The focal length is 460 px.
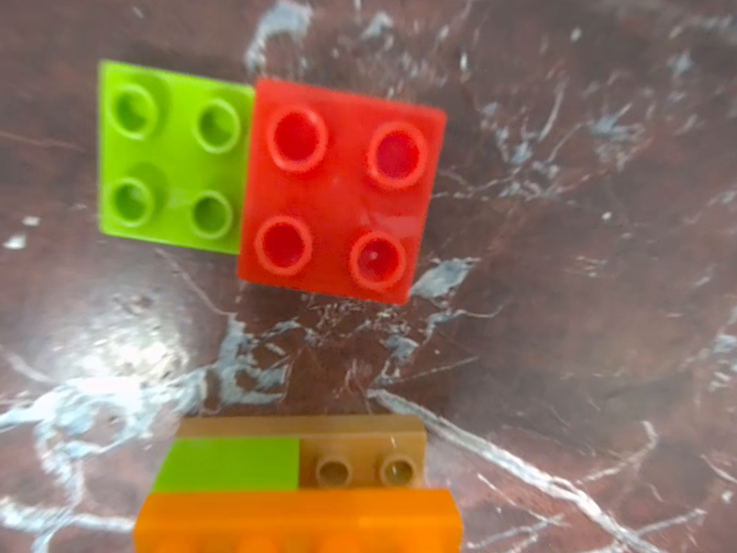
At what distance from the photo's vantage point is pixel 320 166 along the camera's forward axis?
0.079 meters

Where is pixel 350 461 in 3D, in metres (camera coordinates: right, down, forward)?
(-0.005, 0.042, 0.110)

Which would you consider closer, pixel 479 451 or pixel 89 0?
pixel 89 0

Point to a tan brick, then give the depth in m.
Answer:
(365, 468), 0.112 m

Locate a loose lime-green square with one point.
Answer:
[167, 155]

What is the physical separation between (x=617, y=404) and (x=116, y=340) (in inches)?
5.29

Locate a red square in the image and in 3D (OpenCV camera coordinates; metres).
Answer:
(344, 189), at (-0.005, -0.013, 0.080)

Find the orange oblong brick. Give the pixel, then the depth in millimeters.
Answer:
[297,527], 84 millimeters

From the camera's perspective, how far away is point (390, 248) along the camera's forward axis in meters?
0.082

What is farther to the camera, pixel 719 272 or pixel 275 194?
pixel 719 272

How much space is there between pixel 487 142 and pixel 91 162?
0.090 meters

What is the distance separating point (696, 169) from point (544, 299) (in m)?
0.043

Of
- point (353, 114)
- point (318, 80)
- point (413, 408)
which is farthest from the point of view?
point (413, 408)

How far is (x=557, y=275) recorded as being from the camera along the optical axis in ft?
0.400

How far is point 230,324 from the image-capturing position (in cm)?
11.3

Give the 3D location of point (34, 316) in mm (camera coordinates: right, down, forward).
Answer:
(-83, 9, 106)

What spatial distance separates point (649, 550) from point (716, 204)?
0.097 metres

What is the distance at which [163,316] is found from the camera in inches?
4.35

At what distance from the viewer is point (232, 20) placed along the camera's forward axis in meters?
0.099

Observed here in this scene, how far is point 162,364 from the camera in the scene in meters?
0.113

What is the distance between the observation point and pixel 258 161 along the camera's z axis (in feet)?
0.256
